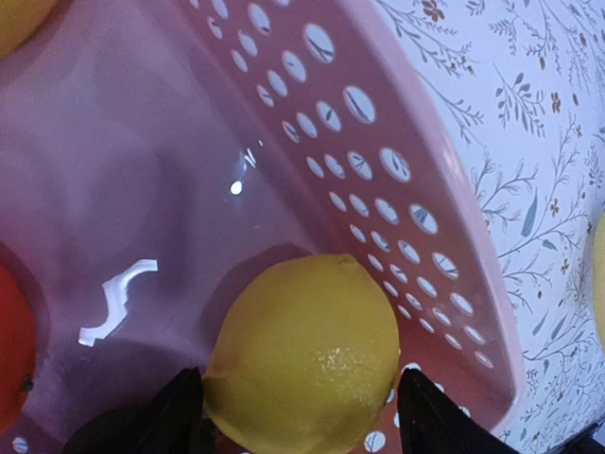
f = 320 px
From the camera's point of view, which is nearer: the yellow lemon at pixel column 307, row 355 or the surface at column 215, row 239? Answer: the yellow lemon at pixel column 307, row 355
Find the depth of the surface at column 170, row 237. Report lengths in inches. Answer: 4.7 inches
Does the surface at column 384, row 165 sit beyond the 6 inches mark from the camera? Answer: nope
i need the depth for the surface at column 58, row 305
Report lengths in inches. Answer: 4.2 inches
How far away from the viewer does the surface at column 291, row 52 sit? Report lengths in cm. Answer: 6.8 centimetres
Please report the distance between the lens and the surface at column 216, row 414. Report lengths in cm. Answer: 8.5 centimetres
